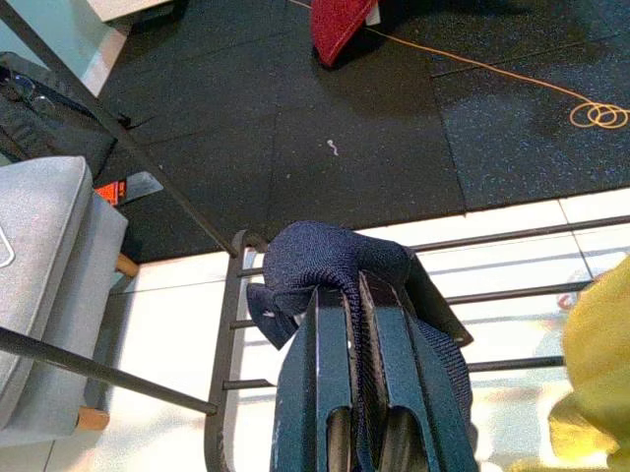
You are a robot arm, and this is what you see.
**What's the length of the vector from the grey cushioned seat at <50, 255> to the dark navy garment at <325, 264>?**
Somewhere around 0.732 m.

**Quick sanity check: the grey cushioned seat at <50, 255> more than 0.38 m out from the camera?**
Yes

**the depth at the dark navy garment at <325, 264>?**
Roughly 0.114 m from the viewpoint.

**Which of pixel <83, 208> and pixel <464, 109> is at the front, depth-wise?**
Pretty sure it's pixel <83, 208>.

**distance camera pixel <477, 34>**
Close to 1.150 m.

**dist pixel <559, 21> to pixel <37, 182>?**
About 1.338 m.

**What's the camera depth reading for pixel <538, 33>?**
About 1.089 m.

